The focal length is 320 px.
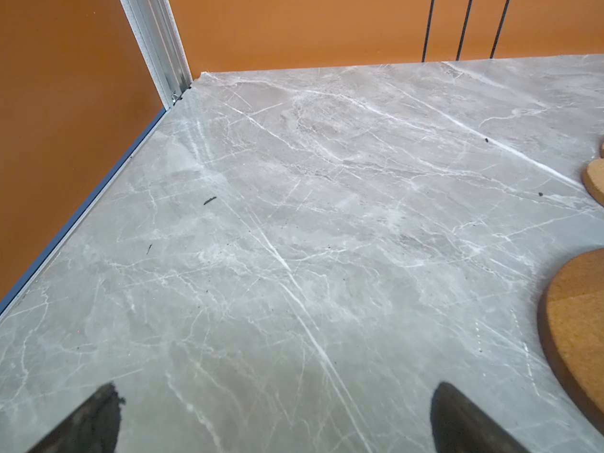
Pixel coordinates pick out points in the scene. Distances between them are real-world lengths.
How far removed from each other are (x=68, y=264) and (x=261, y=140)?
0.628 feet

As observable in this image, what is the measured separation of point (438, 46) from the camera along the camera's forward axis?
0.393 meters

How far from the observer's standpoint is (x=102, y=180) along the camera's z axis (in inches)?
13.55

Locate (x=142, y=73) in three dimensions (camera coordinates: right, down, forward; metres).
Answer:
(-0.217, -0.193, 0.415)

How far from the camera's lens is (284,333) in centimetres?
18.5

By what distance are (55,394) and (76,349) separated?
0.024 metres

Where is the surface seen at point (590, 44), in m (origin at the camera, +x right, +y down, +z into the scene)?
(0.306, -0.182, 0.368)

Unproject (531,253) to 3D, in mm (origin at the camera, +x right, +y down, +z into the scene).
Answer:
(134, 14, 203)

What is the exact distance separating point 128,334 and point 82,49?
29.9cm

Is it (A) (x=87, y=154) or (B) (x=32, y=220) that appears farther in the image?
(A) (x=87, y=154)

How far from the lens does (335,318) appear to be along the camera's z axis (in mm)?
187

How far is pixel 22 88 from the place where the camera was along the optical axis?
0.852 ft

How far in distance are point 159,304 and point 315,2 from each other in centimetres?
36.1

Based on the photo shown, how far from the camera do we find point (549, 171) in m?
0.246

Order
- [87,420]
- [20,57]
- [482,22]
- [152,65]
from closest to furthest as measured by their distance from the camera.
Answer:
[87,420] → [20,57] → [482,22] → [152,65]

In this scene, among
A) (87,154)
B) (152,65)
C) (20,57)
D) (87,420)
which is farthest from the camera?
(152,65)

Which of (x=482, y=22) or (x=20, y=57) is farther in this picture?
(x=482, y=22)

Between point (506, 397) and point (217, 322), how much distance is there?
0.492ft

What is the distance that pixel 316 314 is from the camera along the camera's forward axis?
190 millimetres

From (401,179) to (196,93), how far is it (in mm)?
281

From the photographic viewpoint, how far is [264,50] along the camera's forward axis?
42.8 cm

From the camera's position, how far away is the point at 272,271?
0.212m

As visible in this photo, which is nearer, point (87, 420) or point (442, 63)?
point (87, 420)
